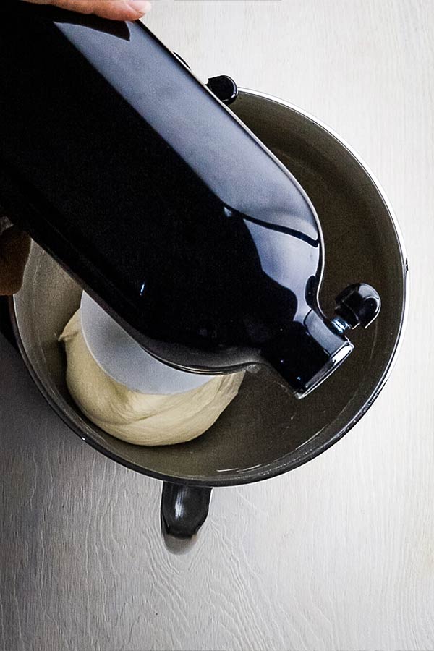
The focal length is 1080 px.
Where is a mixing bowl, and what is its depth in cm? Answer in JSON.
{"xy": [260, 397], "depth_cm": 71.0}
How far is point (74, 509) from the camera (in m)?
0.713
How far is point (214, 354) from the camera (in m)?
0.510
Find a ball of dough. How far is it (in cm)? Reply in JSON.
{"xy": [137, 405], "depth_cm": 66.8}
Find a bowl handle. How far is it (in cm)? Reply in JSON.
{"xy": [183, 514], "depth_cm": 65.3}
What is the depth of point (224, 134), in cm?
50.4
